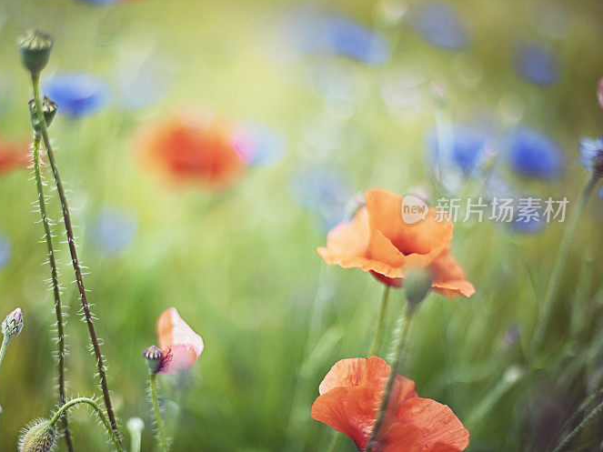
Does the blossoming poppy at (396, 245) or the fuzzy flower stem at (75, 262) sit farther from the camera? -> blossoming poppy
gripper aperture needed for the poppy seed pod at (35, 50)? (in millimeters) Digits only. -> 11
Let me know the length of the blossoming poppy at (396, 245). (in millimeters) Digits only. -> 56
